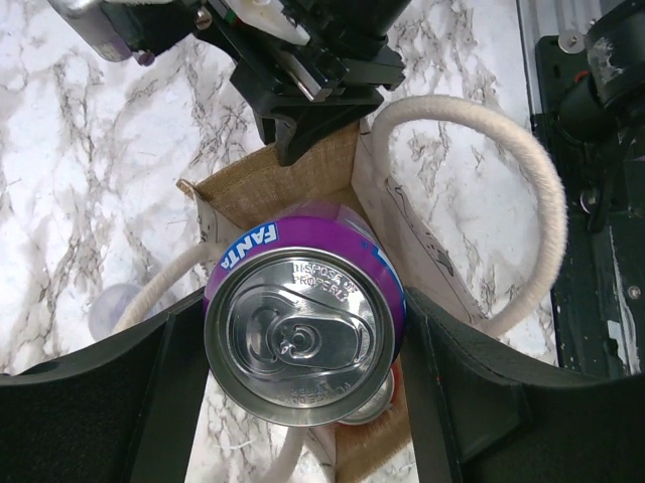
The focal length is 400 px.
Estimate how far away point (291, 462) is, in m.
0.182
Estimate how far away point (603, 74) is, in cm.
31.3
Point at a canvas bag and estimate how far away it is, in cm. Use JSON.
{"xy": [252, 190], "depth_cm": 29.7}
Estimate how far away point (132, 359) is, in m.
0.082
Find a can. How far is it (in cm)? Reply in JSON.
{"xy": [305, 302], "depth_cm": 11.2}
